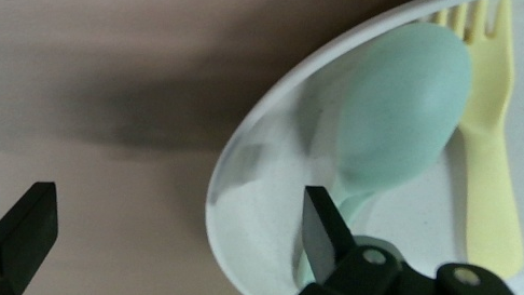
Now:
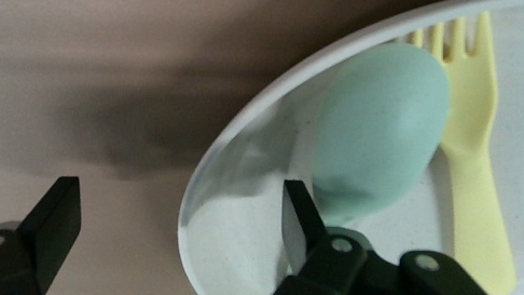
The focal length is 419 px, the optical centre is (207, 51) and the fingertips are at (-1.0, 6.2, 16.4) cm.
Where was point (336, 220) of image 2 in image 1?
[357, 196]
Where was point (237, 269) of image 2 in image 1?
[257, 245]
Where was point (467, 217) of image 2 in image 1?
[480, 197]
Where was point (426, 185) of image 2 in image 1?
[442, 165]
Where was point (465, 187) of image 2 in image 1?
[479, 167]
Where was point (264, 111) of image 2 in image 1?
[291, 91]
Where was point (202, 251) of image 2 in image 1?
[225, 225]
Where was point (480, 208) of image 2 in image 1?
[493, 188]
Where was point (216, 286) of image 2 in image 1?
[237, 262]
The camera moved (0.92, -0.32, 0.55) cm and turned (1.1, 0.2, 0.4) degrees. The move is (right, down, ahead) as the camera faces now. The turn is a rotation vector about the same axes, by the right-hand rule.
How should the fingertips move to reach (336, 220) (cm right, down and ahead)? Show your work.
Match in image 1: (357, 196)
Lens distortion: small
Corrected for the turn = (357, 196) rotated by (-1.1, -0.2, -0.4) degrees = (357, 204)
Disparity in x = 357 - 336 = 21 px
Pixels from centre = 357 - 207 = 150 px
Depth = (focal length × move right - pixels from centre × move ahead) / disparity = (419 × 0.92 - 150 × 0.55) / 21 = (385.48 - 82.5) / 21 = 302.98 / 21 = 14.4 cm
Right of the camera = (x - centre x) × depth / focal length = (336 - 207) × 14.4 / 419 = 4.4 cm
Down from the camera = (y - centre y) × depth / focal length = (220 - 51) × 14.4 / 419 = 5.8 cm
From the fingertips = (right, down, depth) - fingertips = (4.4, 5.8, 14.4) - (-1.0, 6.2, 16.4) = (5.4, -0.4, -2.0) cm
Between the fingers? no
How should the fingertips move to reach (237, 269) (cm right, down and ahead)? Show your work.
Match in image 1: (257, 245)
Lens distortion: small
Corrected for the turn = (257, 245) rotated by (-1.1, -0.2, -0.4) degrees = (257, 254)
Disparity in x = 257 - 237 = 20 px
Pixels from centre = 257 - 207 = 50 px
Depth = (focal length × move right - pixels from centre × move ahead) / disparity = (419 × 0.92 - 50 × 0.55) / 20 = (385.48 - 27.5) / 20 = 357.98 / 20 = 17.9 cm
Right of the camera = (x - centre x) × depth / focal length = (237 - 207) × 17.9 / 419 = 1.3 cm
Down from the camera = (y - centre y) × depth / focal length = (269 - 51) × 17.9 / 419 = 9.3 cm
From the fingertips = (right, down, depth) - fingertips = (1.3, 9.3, 17.9) - (-1.0, 6.2, 16.4) = (2.3, 3.1, 1.5) cm
Between the fingers? no
